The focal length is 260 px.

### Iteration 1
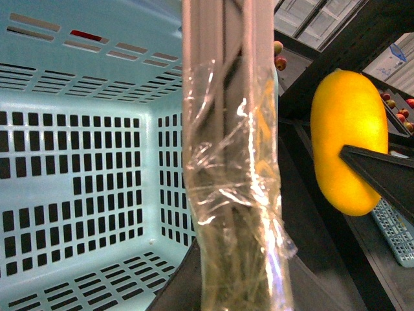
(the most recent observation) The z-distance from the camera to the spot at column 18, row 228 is 273mm.

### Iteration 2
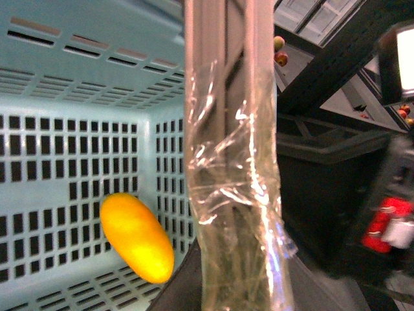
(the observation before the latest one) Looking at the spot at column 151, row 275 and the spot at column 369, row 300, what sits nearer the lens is the spot at column 151, row 275.
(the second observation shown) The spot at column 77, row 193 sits 312mm from the camera.
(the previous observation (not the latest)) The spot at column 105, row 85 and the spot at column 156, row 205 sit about 183mm from each other.
